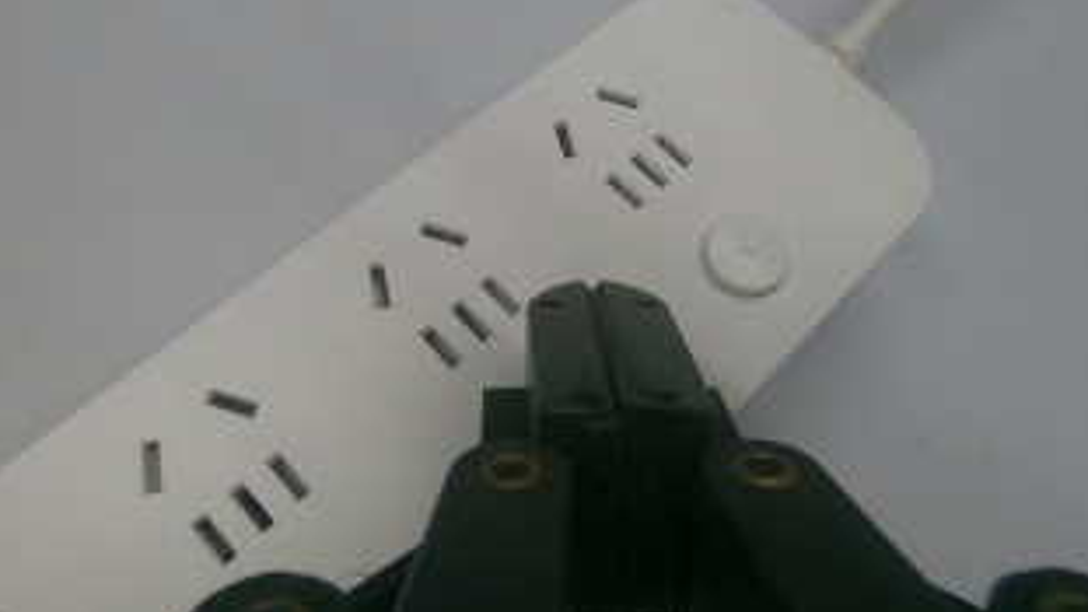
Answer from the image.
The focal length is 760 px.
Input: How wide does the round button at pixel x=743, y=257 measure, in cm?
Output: 1.4 cm
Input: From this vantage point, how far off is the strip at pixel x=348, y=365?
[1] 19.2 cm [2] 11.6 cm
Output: [2]
